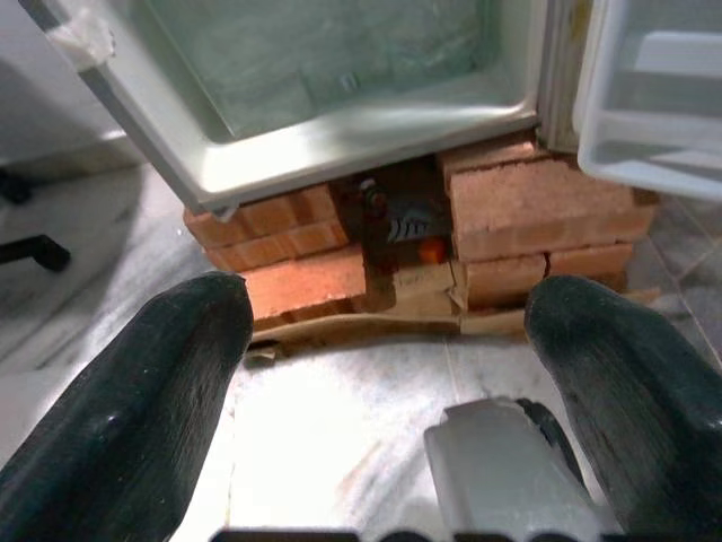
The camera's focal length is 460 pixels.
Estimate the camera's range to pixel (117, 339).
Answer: 0.068 metres
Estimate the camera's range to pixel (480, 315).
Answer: 0.595 metres
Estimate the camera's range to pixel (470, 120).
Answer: 0.522 metres
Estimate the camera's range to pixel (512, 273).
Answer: 0.548 metres
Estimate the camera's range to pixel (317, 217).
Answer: 0.628 metres
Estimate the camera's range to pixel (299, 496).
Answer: 0.563 metres
